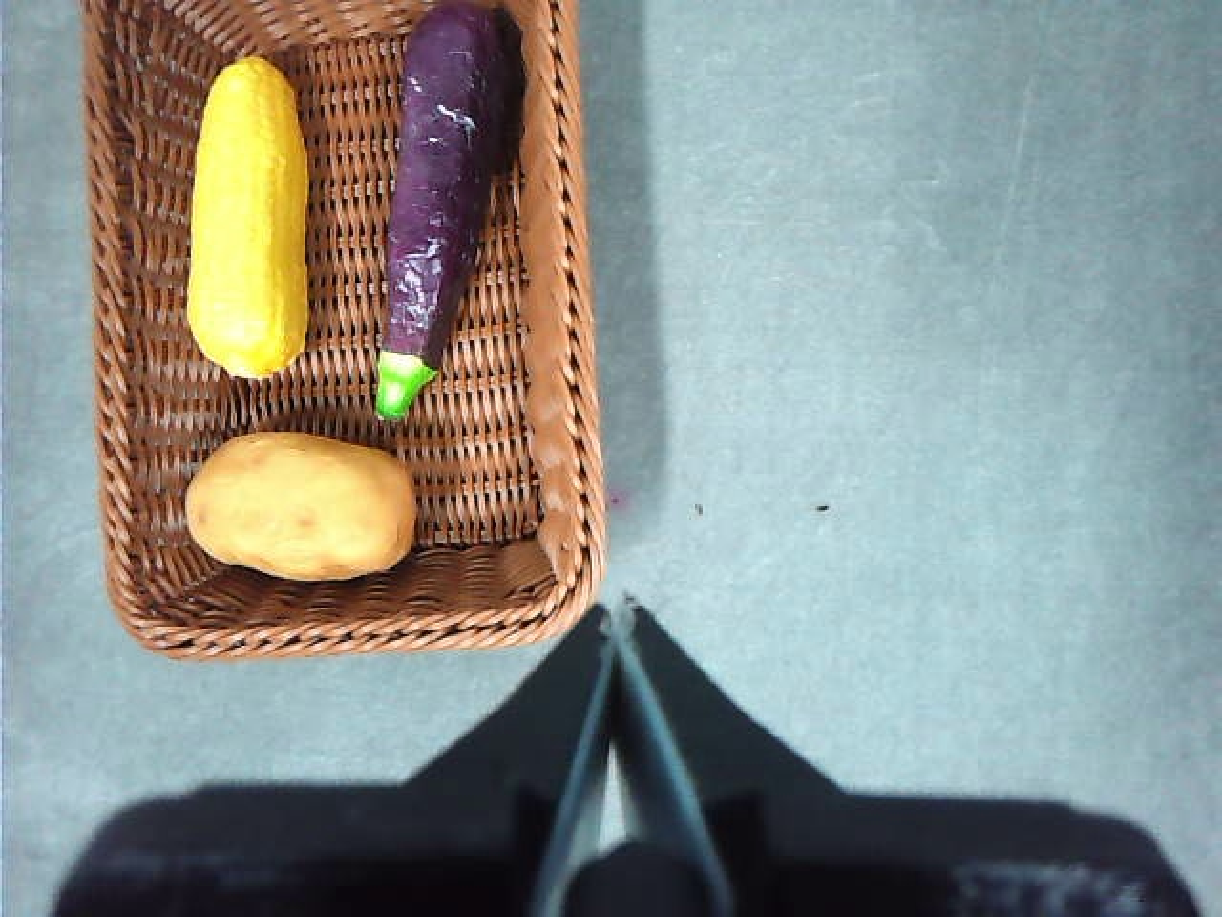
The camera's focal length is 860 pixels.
Question: What is the camera-relative position of the yellow corn, in cm, with the axes x right, y down, z forward?
Answer: (-14.8, -9.5, 34.1)

Question: Give the 3D coordinates of the tan potato relative to the camera origin, in cm, with the axis convention x right, y down, z forward.
Answer: (-12.2, 1.8, 32.2)

Question: In the camera's frame, with x right, y down, z forward, what is the (x, y, z) position of the purple eggplant in cm?
Answer: (-7.2, -10.8, 33.9)

